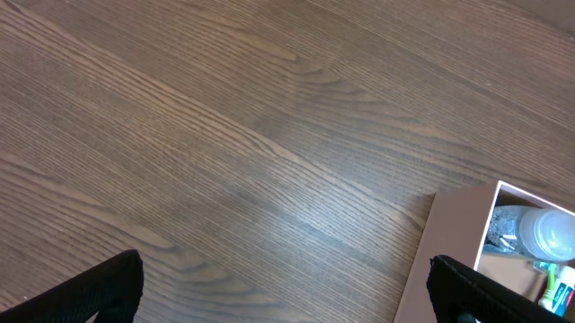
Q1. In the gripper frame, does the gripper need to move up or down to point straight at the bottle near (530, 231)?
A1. down

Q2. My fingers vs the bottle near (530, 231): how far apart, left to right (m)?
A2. right by 0.203m

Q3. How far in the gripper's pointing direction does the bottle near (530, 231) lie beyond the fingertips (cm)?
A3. 12.1cm

